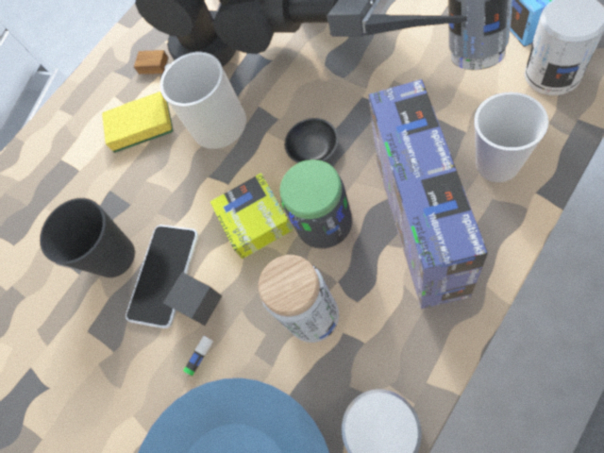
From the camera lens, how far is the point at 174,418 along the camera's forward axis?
61.1 cm

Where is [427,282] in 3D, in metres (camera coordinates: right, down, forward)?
(0.130, 0.058, 0.521)

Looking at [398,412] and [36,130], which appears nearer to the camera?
[398,412]

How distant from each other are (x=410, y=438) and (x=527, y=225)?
29.8 centimetres

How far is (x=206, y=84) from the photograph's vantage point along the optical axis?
76.7 centimetres

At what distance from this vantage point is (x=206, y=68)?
73.4cm

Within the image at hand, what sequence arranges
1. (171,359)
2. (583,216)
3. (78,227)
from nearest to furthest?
(171,359) → (78,227) → (583,216)

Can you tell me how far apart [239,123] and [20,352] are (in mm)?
448

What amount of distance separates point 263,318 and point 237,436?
14.3 centimetres

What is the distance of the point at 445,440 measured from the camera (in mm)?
1291

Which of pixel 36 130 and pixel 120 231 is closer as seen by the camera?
pixel 120 231

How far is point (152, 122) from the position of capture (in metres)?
0.78

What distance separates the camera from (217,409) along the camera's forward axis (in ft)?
2.00

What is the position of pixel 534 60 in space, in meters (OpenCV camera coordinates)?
(0.305, -0.217, 0.664)

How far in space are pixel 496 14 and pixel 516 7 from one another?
151 millimetres

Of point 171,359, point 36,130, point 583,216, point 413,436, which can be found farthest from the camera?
point 583,216

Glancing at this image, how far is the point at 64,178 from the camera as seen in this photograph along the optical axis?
0.81 metres

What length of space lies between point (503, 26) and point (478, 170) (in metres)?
0.18

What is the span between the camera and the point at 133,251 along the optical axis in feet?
2.37

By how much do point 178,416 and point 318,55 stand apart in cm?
56.6

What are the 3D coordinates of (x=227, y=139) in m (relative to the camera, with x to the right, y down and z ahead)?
(-0.111, -0.131, 0.760)

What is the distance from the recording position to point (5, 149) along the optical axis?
86.0cm
